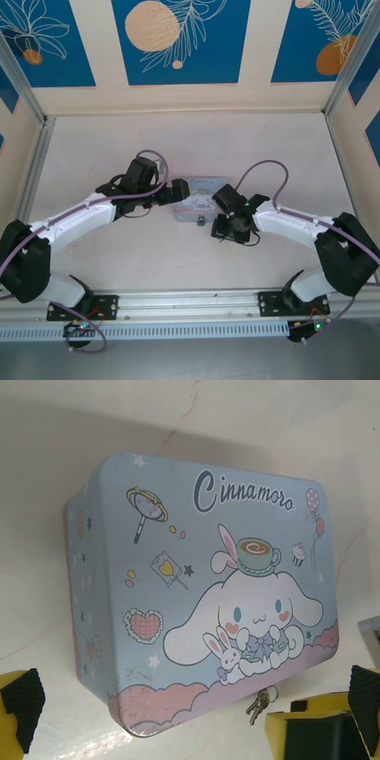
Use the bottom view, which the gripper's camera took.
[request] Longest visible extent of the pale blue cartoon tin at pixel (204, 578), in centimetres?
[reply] Probably 17.7 centimetres.
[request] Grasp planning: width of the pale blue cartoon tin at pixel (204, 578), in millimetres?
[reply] I'd put it at 123 millimetres.
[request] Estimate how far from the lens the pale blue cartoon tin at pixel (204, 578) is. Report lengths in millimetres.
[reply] About 156 millimetres from the camera.
